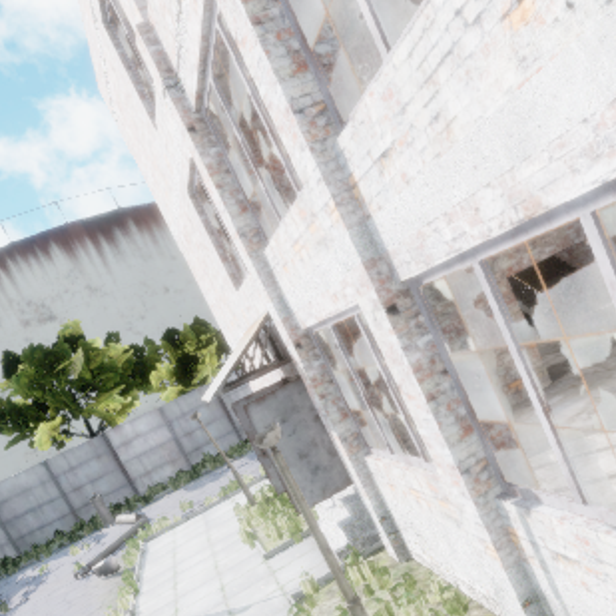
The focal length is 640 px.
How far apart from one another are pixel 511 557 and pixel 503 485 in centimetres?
73

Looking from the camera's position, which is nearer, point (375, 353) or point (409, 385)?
point (409, 385)

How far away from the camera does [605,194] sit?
3.07 m

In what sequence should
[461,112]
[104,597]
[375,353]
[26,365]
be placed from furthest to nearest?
[26,365]
[104,597]
[375,353]
[461,112]

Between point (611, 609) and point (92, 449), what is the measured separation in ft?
106

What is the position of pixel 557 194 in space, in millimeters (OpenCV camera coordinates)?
(1295, -579, 3229)

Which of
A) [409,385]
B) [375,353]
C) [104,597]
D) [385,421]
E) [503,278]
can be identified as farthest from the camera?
[104,597]

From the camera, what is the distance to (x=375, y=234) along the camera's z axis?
18.7 ft

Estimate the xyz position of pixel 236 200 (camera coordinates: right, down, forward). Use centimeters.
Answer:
(-99, -154, 1022)

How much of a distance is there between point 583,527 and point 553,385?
7502 millimetres

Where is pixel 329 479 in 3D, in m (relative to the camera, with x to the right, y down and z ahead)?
(0.42, 3.13, 11.32)

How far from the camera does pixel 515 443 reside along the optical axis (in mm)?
5795

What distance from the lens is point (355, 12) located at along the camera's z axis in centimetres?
992

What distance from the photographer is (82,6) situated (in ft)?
51.3

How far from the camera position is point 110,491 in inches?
1320

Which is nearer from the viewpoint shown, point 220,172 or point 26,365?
point 220,172

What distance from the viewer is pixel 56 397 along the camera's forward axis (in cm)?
3495

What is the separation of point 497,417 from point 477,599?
10.5ft

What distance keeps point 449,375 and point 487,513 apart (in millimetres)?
1361

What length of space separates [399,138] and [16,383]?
3304 centimetres

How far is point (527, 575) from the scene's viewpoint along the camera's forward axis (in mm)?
5642

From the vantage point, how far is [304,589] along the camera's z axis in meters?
10.4
